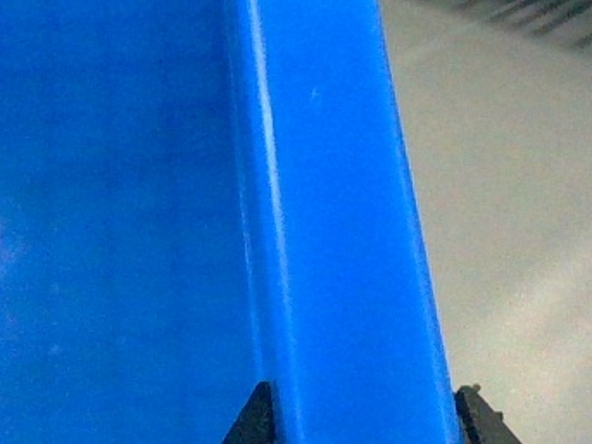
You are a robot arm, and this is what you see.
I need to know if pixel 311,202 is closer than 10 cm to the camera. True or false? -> true
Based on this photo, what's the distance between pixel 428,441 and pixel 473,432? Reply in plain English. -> Measured in 3D, the distance from pixel 428,441 to pixel 473,432 is 1.0 cm.
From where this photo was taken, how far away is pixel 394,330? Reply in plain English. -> In camera coordinates, pixel 394,330 has a depth of 7.4 cm.
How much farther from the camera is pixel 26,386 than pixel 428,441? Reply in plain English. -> How much farther pixel 26,386 is than pixel 428,441 from the camera: 14.7 cm.
